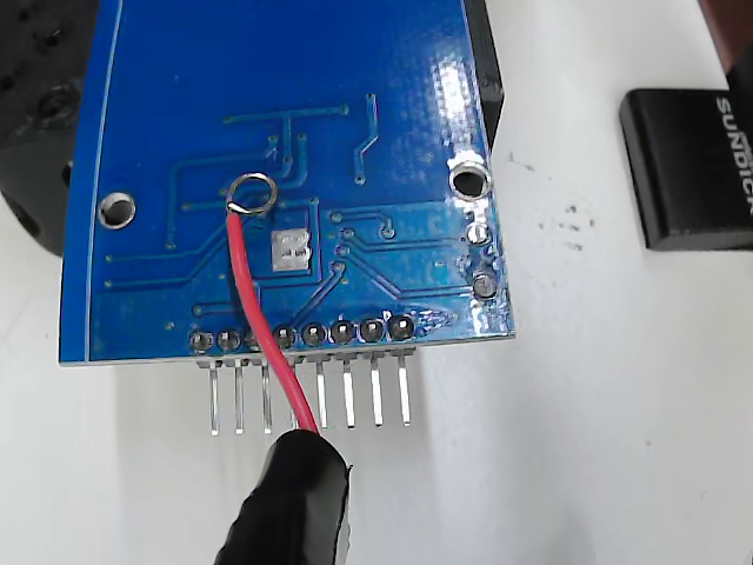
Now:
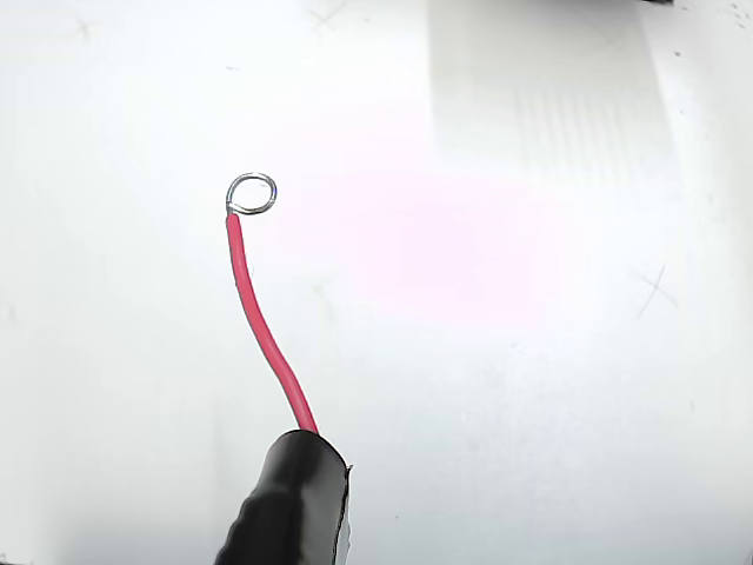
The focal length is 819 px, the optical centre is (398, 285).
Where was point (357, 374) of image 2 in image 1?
out of view
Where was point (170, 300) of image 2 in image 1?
out of view
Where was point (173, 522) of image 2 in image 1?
out of view
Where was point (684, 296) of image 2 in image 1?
out of view
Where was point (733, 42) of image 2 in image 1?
[578, 272]
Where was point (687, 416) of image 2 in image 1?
out of view
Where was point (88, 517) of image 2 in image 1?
out of view
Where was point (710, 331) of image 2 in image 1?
out of view
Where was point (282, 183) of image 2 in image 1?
out of view
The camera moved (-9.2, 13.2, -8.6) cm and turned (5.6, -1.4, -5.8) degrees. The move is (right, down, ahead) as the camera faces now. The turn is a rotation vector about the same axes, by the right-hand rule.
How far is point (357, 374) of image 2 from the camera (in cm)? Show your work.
Match in image 1: out of view, so can't triangulate
Estimated depth ~ 24.6 cm
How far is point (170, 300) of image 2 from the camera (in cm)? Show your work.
Match in image 1: out of view, so can't triangulate
Estimated depth ~ 25.4 cm
